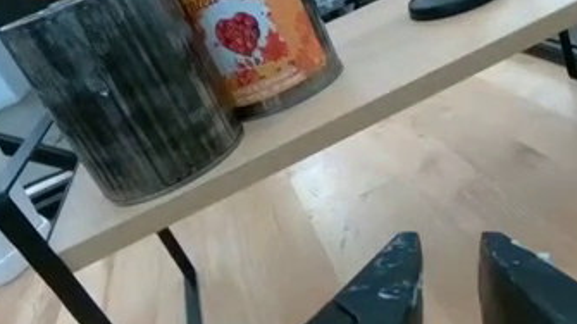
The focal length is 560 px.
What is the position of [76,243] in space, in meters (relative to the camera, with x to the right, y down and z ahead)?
(-0.090, 0.036, 0.263)

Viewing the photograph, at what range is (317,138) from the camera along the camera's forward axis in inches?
10.45

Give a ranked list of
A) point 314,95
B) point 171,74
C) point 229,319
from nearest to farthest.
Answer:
point 171,74
point 314,95
point 229,319

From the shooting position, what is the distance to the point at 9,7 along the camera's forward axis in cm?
441.1

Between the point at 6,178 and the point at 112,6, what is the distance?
90 millimetres

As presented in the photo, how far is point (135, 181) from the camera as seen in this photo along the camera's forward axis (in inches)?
10.55

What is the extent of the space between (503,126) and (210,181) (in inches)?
12.73

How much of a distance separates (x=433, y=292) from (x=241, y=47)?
19.1cm

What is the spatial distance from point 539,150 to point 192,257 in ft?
1.046

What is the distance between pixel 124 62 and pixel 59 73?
26mm

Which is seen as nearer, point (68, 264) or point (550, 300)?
point (550, 300)

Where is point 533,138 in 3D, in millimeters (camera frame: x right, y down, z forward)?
(208, -20, 448)

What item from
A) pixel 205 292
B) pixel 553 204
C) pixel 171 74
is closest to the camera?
pixel 171 74

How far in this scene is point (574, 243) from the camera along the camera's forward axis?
324 mm

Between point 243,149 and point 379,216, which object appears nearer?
point 243,149

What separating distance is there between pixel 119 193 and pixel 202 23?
0.091 meters

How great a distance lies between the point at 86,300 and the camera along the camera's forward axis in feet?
0.892

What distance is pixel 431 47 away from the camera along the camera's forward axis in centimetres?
29.5

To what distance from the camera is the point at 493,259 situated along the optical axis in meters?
0.088

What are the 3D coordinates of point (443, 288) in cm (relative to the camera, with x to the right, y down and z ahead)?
(9.9, 8.1, 34.5)

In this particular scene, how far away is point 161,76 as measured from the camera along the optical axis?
256 mm

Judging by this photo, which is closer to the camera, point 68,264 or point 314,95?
point 68,264

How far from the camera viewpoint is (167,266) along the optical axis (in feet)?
1.746
